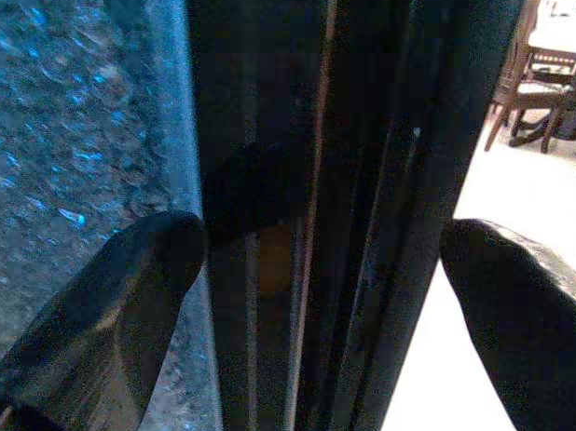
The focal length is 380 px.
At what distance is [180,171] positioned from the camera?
0.316 feet

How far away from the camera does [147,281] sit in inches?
2.67

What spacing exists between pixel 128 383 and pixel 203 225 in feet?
0.153

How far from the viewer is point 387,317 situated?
13.7 cm

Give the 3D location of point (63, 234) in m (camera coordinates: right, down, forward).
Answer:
(-0.061, 0.005, 0.101)

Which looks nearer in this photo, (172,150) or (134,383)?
(134,383)

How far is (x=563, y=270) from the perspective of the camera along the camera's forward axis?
67mm

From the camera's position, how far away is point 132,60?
0.257 ft

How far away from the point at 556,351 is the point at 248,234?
0.250 ft

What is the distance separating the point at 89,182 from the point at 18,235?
27 millimetres

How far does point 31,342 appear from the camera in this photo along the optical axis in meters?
0.055

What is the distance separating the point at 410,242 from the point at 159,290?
0.252ft

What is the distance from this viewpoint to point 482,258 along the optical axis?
8.3 centimetres

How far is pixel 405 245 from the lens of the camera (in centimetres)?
11.7

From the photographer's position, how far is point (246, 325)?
0.435ft

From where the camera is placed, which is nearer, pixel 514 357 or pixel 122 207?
pixel 514 357

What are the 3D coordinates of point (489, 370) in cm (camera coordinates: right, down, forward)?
(4.2, 3.2, 7.8)

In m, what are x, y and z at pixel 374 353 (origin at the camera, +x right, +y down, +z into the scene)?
(0.034, 0.055, 0.150)

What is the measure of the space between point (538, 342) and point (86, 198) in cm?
10.4

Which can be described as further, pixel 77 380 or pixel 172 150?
pixel 172 150
